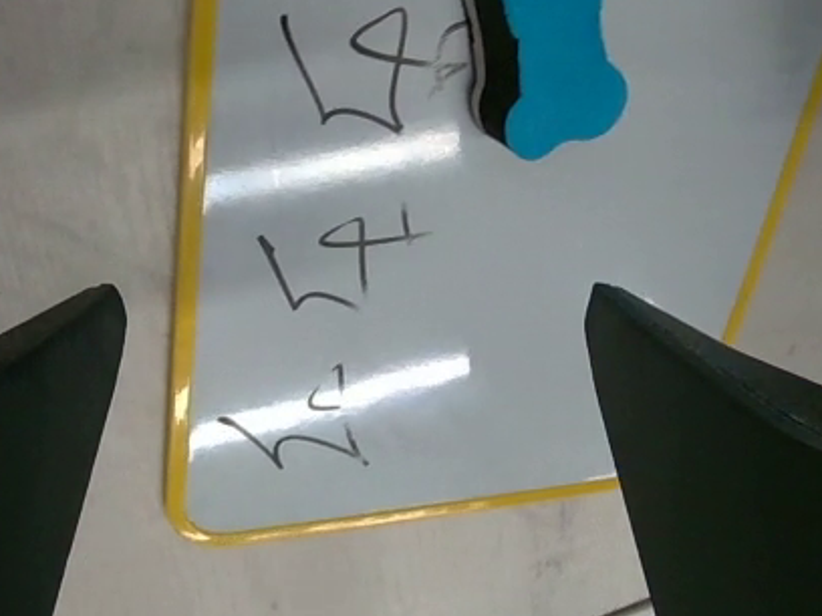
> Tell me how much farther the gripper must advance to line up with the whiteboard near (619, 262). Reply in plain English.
7.5 centimeters in the pointing direction.
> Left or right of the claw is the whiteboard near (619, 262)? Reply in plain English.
Should be right.
